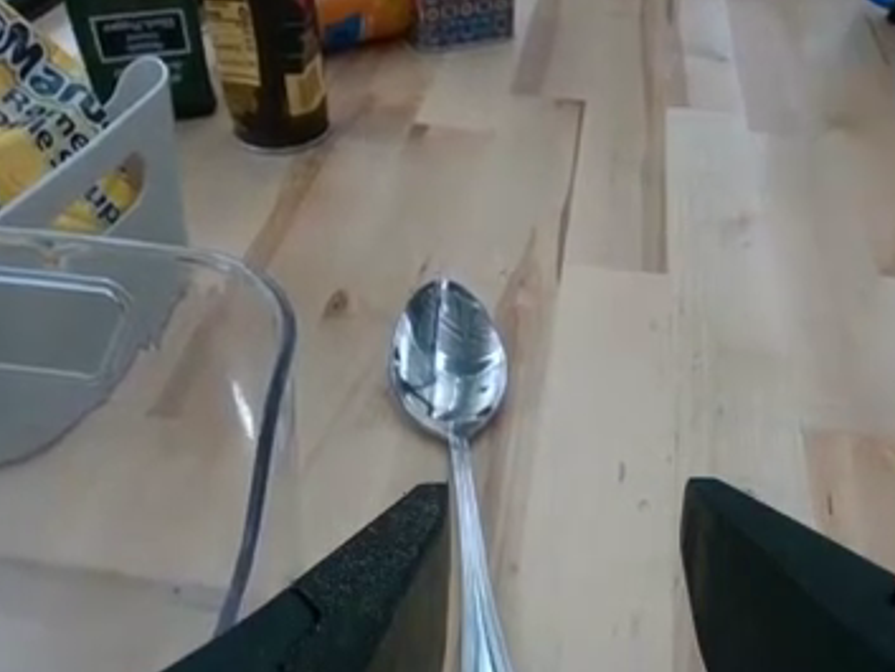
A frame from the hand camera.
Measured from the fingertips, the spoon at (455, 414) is 16 centimetres away.
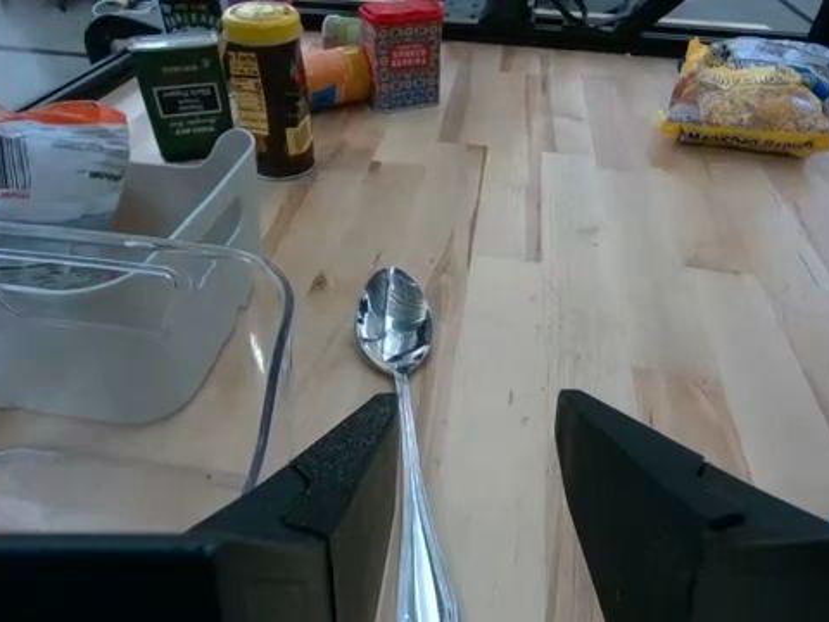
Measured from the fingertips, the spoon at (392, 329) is 17 centimetres away.
